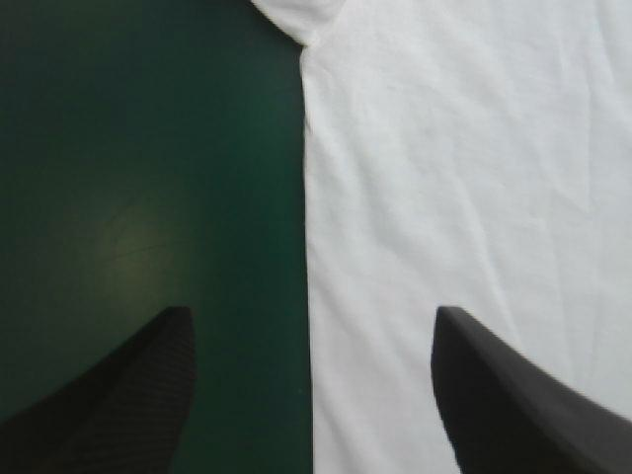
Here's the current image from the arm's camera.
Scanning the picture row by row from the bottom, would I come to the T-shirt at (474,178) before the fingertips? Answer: No.
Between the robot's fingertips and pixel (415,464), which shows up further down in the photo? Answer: Pixel (415,464).
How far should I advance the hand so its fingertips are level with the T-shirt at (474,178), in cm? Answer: 10.4 centimetres.
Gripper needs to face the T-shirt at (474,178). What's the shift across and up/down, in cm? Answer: 7.0 centimetres to the right / 1.0 centimetres up.
